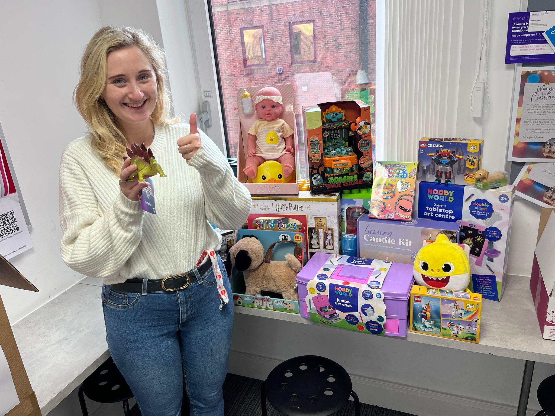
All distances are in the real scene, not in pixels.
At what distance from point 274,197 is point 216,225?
420 millimetres

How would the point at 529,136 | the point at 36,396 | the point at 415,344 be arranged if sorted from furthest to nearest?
the point at 415,344, the point at 529,136, the point at 36,396

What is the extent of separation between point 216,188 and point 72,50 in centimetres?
112

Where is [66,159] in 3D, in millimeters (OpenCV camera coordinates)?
(-598, -138, 1168)

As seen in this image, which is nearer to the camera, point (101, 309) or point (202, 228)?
point (202, 228)

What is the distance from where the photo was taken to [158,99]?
131cm

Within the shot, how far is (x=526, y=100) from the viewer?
1418mm

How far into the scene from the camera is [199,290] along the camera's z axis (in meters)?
1.27

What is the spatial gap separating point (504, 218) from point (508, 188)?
0.35 feet

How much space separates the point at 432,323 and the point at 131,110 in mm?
1108

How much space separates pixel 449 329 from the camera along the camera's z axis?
1.26 meters

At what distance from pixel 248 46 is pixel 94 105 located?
3.17 ft

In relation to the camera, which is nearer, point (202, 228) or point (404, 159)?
point (202, 228)

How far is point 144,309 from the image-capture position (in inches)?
47.4

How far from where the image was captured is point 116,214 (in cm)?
107

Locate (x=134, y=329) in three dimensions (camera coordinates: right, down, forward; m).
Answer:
(-0.42, 0.36, 1.21)

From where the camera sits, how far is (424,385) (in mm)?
1854

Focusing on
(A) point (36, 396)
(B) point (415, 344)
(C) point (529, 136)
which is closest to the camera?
(A) point (36, 396)

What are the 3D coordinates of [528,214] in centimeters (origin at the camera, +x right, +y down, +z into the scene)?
(93, 3, 153)

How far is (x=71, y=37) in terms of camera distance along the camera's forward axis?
1.80 metres

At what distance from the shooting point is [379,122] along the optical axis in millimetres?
1736

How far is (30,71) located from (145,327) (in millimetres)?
1114
